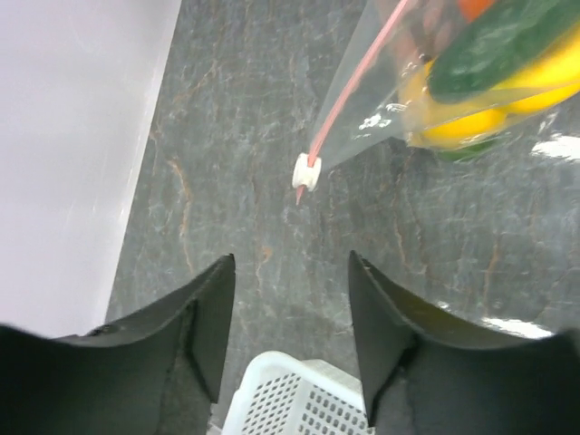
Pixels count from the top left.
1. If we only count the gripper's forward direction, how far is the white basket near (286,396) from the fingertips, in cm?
Something like 2.1 cm.
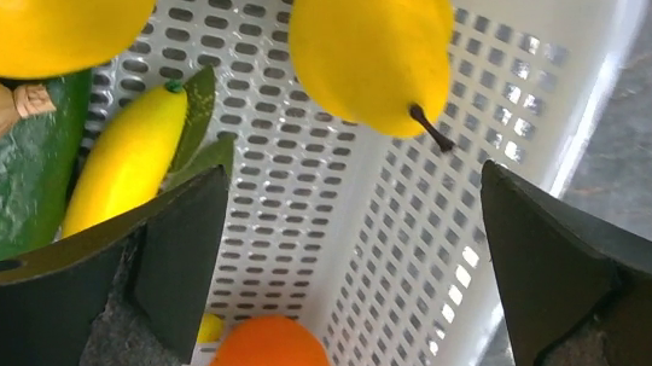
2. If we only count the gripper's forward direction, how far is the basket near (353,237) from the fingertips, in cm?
Something like 4.4 cm.
